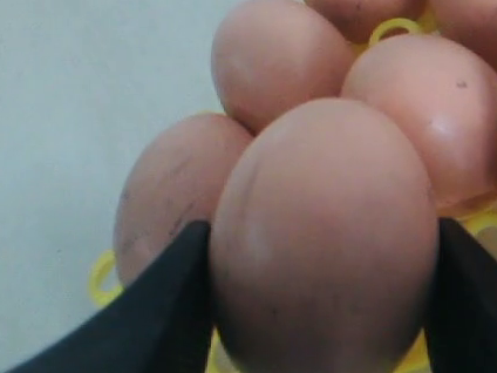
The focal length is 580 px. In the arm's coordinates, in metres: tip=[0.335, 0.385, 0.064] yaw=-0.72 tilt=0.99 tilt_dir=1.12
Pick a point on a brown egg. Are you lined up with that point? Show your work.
Brown egg: pixel (324, 255)
Going straight down, the gripper lands at: (321, 260)
Offset right in the image ≈ 0.011 m
Offset up in the image ≈ -0.009 m
Image right, in the arm's axes = (cos(yaw), sin(yaw)) = (cos(-0.72), sin(-0.72)) = (0.752, -0.659)
Image up, in the arm's axes = (-sin(yaw), cos(yaw)) = (0.659, 0.752)
Move = offset right * image right + offset up * image up = 0.011 * (0.752, -0.659) + (-0.009) * (0.659, 0.752) = (0.002, -0.014) m
Target = tip + move = (0.335, 0.385) + (0.002, -0.014) = (0.337, 0.371) m
Distance to move = sqrt(0.002^2 + (-0.014)^2) = 0.014 m
Lined up (within 0.02 m)? 0.014 < 0.02, so yes
